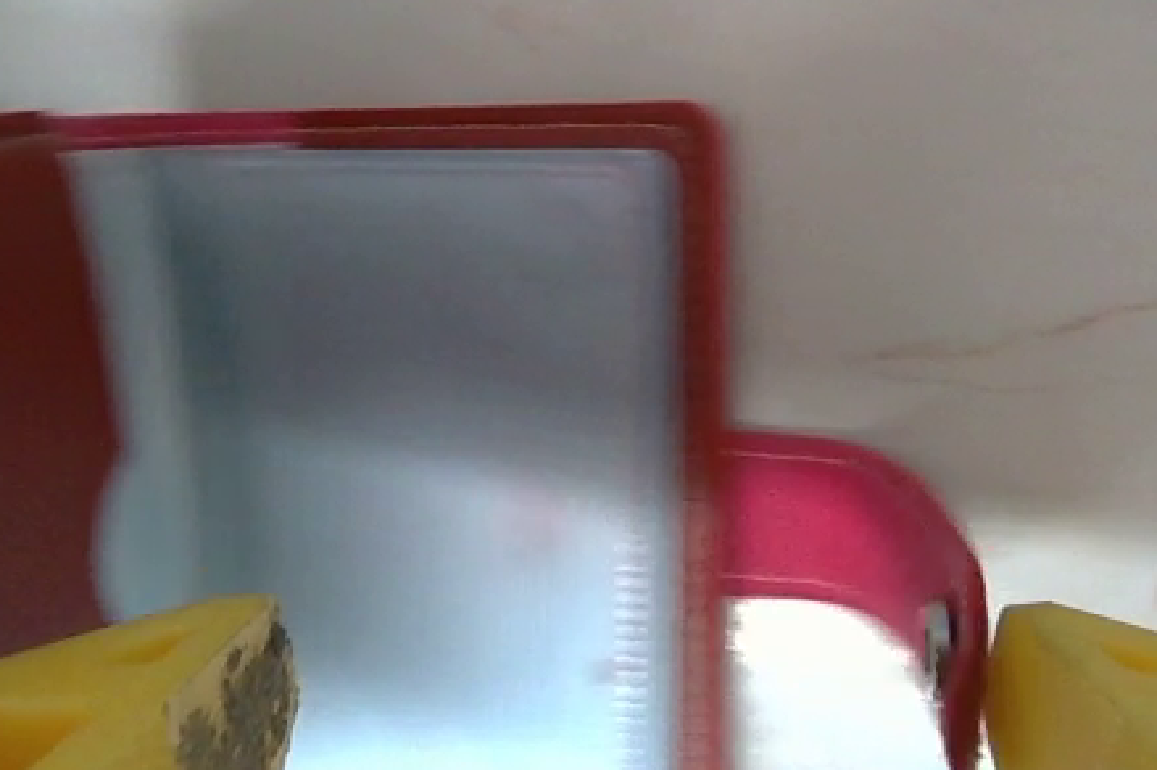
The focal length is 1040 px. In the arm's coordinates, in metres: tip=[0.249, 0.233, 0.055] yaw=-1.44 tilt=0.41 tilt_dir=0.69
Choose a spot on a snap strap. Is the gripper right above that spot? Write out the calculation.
Snap strap: pixel (842, 528)
Spot straight below the gripper: (708, 500)
Error right in the picture ≈ 0.017 m
Error up in the picture ≈ -0.002 m
Picture right, in the arm's axes = (cos(yaw), sin(yaw)) = (cos(-1.44), sin(-1.44)) = (0.130, -0.991)
Picture up, in the arm's axes = (-sin(yaw), cos(yaw)) = (0.991, 0.130)
Move = error right × picture right + error up × picture up = 0.017 × (0.130, -0.991) + (-0.002) × (0.991, 0.130) = (0.000, -0.017) m
New position = tip + move = (0.249, 0.233) + (0.000, -0.017) = (0.249, 0.216) m
Distance to move = √(0.000² + (-0.017)²) = 0.017 m
Lined up (within 0.02 m)? 0.017 < 0.02, so yes
